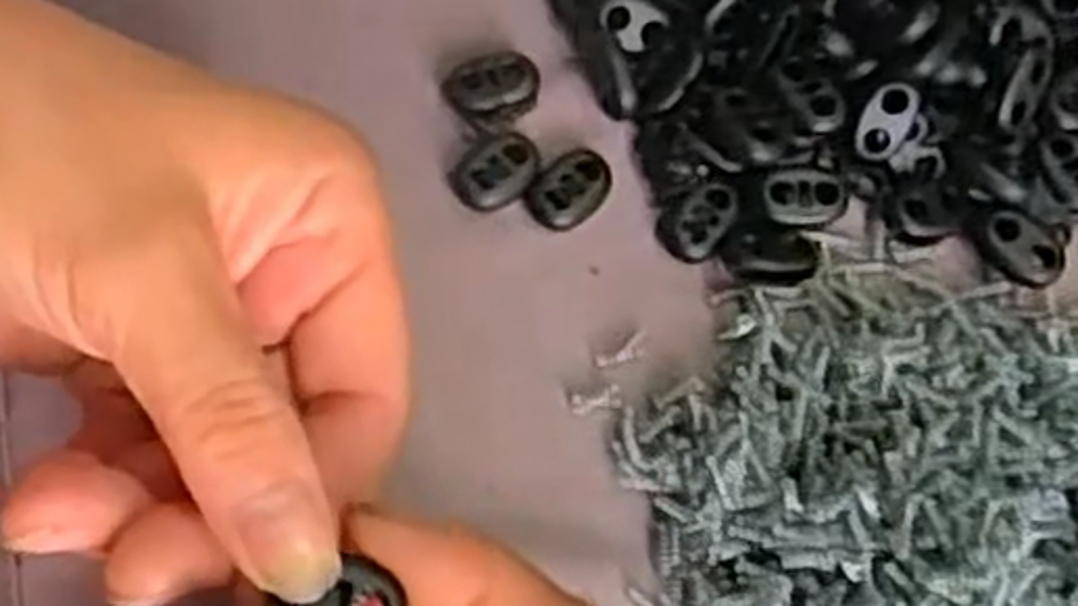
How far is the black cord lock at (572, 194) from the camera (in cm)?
32.5
